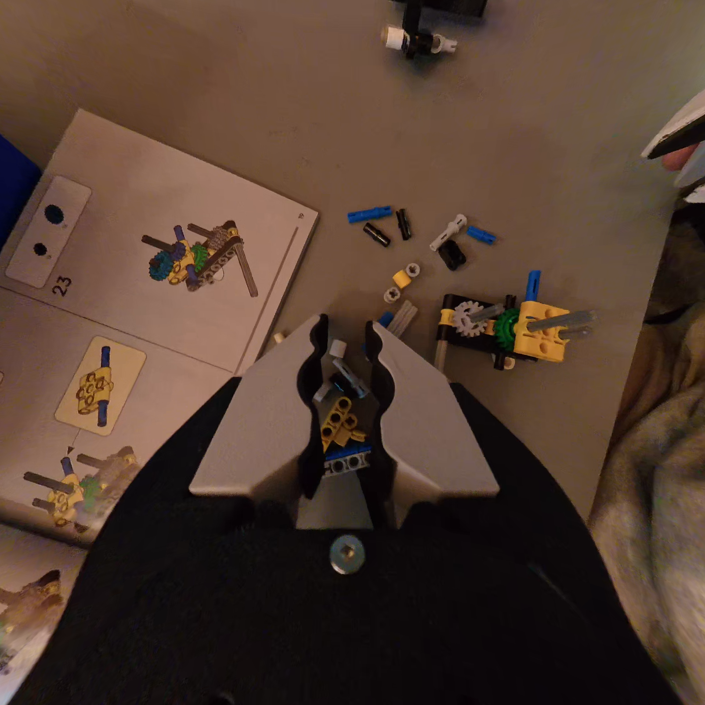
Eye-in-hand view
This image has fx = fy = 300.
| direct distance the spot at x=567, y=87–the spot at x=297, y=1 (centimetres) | 16.9 |
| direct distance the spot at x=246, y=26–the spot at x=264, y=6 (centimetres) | 1.6 |
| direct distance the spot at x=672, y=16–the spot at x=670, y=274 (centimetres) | 109.2 |
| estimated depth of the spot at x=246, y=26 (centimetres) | 16.4 |
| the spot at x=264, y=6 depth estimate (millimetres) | 166 |
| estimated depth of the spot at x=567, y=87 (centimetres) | 18.4 |
